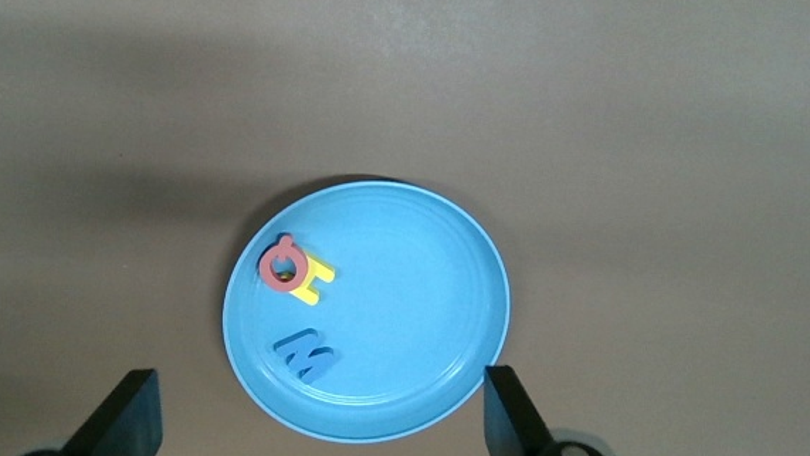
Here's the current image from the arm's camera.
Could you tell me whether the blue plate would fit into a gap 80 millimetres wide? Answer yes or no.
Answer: No.
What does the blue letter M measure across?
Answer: Somewhere near 27 millimetres.
